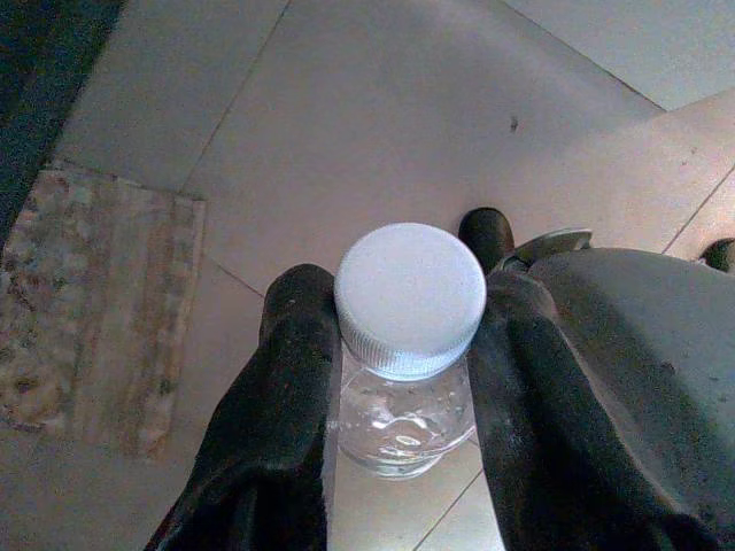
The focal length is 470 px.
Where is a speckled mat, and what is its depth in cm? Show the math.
Location: (91, 311)
Edges: (68, 439), (116, 177)
Apparent span = sqrt((116 - 68)**2 + (439 - 177)**2) = 266 px
Actual span ~ 43.6 cm
Distance = focal length * actual span / apparent span = 470 * 43.6 / 266 = 77.0 cm
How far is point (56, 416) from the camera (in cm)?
75.4
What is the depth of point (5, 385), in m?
0.756
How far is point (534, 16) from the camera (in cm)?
58.2
